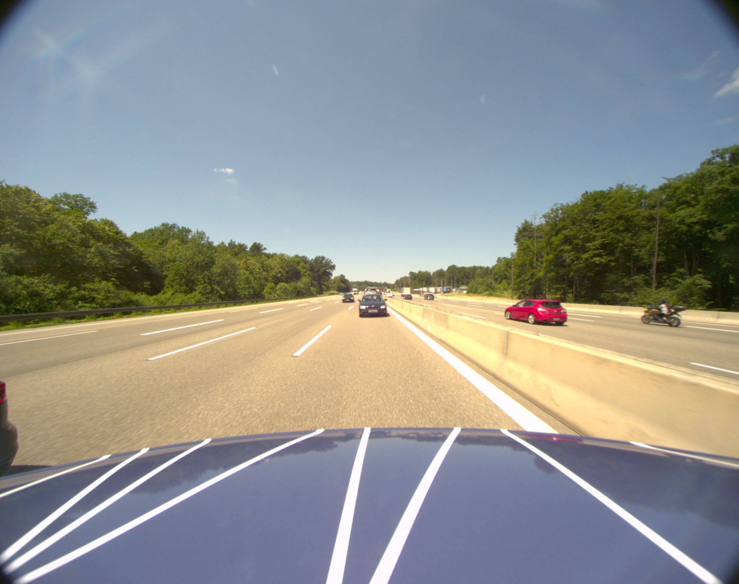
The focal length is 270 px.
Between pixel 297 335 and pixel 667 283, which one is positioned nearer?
pixel 297 335

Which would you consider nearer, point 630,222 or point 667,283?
point 667,283

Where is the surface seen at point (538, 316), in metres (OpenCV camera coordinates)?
(9.36, 1.41, 14.85)

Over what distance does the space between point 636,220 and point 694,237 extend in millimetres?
8237

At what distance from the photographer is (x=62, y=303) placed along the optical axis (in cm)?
2139

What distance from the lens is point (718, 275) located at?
5177cm

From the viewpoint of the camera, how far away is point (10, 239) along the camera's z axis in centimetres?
2037

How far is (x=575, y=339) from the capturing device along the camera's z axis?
11.1m

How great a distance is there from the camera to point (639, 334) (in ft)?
43.0

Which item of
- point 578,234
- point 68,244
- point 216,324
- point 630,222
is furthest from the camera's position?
point 578,234

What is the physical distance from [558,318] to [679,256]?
57.9 meters

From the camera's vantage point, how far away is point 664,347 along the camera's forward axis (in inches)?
388

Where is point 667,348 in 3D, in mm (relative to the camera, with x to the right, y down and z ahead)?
(10755, 2066, 9700)

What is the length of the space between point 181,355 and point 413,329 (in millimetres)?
8226

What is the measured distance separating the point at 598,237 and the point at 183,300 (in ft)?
270

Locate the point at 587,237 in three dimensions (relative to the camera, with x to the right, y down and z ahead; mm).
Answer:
(51096, -12759, 63374)

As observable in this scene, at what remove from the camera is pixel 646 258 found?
163ft

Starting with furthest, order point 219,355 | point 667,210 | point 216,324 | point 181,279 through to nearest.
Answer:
point 667,210
point 181,279
point 216,324
point 219,355

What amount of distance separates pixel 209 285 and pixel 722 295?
9721 cm

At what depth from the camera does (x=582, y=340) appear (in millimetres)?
11070

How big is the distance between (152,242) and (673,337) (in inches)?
3974

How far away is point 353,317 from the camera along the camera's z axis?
57.0ft

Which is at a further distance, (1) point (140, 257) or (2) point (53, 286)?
(1) point (140, 257)
